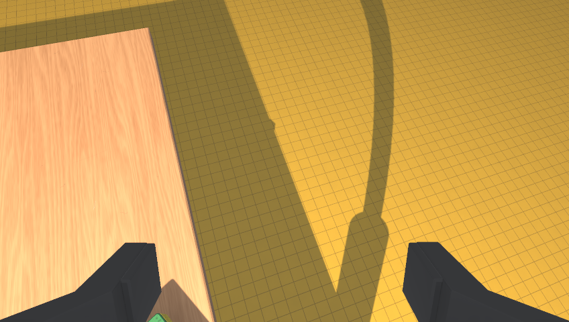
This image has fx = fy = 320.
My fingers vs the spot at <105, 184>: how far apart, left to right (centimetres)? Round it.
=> left: 24 centimetres
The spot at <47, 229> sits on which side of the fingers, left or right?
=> left
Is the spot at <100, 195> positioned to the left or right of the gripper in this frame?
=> left
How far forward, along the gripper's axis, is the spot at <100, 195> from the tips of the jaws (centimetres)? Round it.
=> about 33 centimetres
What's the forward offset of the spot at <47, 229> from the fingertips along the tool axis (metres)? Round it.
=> about 0.29 metres
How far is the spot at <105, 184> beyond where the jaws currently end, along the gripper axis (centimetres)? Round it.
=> about 34 centimetres
